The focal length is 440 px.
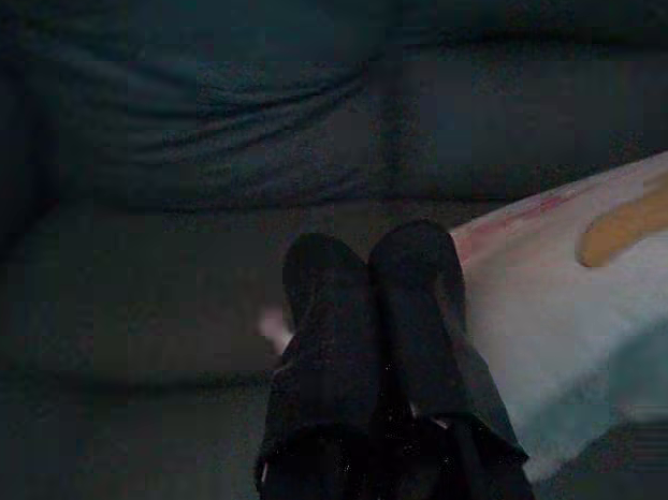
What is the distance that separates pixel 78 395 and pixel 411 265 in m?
0.438

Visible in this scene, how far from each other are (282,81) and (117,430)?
16.46 inches

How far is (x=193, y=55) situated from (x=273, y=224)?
22.4 centimetres

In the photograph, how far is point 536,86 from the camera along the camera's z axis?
619 millimetres

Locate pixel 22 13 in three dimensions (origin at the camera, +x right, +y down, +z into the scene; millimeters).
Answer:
(-344, -261, 488)

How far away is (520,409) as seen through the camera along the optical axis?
0.078 m

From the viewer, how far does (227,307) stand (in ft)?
1.604

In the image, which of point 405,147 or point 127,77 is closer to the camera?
point 127,77

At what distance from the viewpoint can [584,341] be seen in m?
0.082

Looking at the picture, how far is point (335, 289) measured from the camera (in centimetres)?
7.1

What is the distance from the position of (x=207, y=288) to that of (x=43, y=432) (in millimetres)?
201

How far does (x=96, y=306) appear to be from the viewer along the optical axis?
472mm

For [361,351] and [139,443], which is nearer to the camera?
[361,351]

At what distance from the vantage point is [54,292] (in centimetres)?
48.0

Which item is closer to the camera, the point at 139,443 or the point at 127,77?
the point at 139,443

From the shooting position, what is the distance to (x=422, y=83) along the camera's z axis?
624mm

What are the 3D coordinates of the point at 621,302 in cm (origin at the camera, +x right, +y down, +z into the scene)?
(5.6, 1.0, 8.4)
